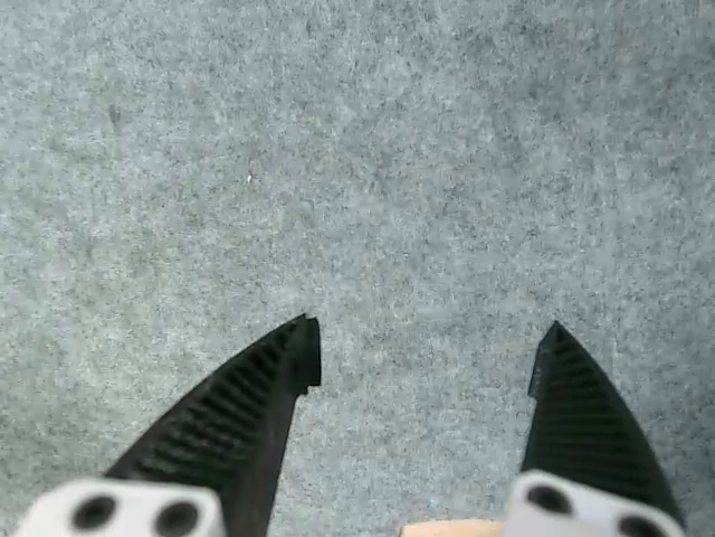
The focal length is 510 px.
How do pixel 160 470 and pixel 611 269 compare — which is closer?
pixel 160 470

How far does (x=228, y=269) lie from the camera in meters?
0.246

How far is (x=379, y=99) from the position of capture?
0.216m

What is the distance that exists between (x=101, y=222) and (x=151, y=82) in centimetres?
7.2

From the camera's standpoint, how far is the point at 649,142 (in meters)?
0.206

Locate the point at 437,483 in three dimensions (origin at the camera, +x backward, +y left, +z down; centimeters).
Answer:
(-26.2, -4.4, 11.4)

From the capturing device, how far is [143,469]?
8.1cm

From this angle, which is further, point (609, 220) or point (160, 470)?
point (609, 220)

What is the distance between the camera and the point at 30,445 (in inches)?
11.48

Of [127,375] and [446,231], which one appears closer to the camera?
[446,231]

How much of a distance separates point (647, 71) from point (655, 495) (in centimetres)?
17.9

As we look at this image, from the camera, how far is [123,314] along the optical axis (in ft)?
0.854

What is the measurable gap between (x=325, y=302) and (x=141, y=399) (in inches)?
4.63

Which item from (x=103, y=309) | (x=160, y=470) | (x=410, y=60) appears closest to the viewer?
(x=160, y=470)

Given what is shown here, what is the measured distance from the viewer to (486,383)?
0.797 ft

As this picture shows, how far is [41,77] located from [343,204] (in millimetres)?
151

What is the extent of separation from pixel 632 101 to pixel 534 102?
0.038m

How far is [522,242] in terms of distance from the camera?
0.732 feet

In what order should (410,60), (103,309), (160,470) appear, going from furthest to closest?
(103,309), (410,60), (160,470)

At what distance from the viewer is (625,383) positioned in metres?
0.234

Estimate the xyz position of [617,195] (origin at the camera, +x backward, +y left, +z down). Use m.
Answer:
(-0.213, -0.111, -0.028)

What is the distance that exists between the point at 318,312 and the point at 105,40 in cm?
15.5

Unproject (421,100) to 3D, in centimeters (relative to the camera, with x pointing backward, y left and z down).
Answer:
(-21.4, -3.0, -6.8)
